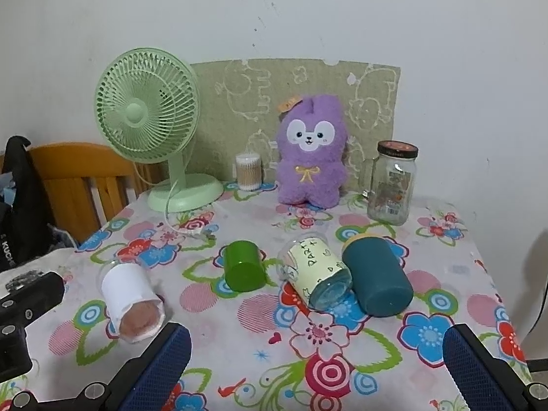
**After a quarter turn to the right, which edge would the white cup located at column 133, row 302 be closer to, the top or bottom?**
top

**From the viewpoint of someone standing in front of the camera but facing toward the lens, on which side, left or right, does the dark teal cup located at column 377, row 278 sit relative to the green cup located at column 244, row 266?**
left

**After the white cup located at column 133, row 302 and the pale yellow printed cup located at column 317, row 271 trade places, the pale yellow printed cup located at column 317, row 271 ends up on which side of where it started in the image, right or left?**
left

